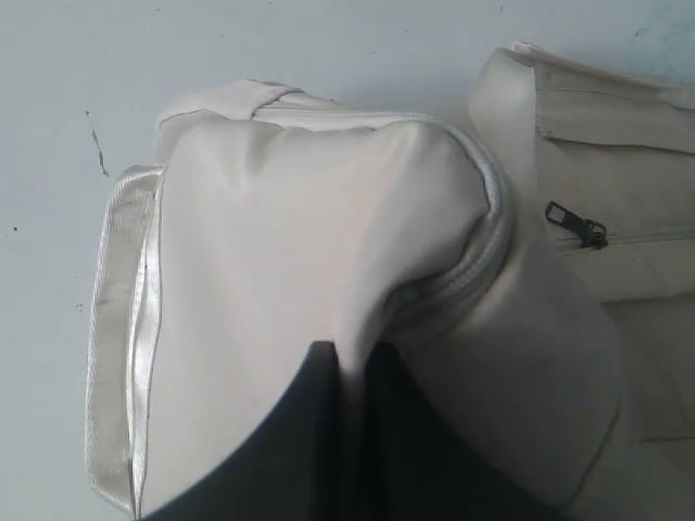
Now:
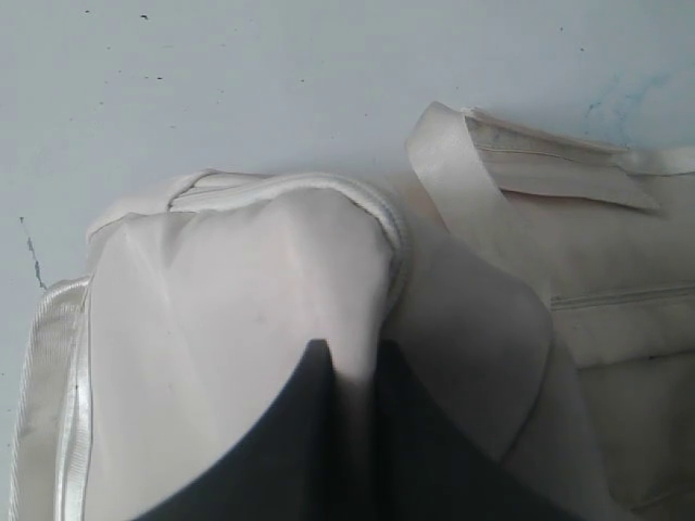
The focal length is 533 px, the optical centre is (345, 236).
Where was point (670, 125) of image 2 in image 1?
out of view
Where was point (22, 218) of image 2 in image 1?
[87, 112]
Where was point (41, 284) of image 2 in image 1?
[104, 172]
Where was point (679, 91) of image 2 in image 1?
out of view
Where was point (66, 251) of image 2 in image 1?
[126, 143]
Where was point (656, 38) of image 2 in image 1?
out of view
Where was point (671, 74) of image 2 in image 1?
out of view
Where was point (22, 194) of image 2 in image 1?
[87, 90]
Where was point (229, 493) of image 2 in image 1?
on the gripper
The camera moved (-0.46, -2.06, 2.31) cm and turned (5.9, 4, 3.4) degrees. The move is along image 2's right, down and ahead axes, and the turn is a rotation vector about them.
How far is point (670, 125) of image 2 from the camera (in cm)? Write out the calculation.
In image 1: out of view, so can't triangulate
Depth by eye ~ 39.7 cm
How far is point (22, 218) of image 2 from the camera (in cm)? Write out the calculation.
In image 1: (87, 112)
Lens distortion: small
With the camera's turn undone = (87, 112) rotated by (-5.9, -4, -3.4) degrees = (39, 182)
Parallax in y = 182 - 218 = -36 px
Pixels from centre = 182 - 236 = -54 px
Depth = (focal length * move down - pixels from centre * move ahead) / parallax = (533 * (-2.06) - (-54) * 2.31) / (-36) = (-1097.98 - (-124.74)) / (-36) = -973.24 / (-36) = 27.0 cm
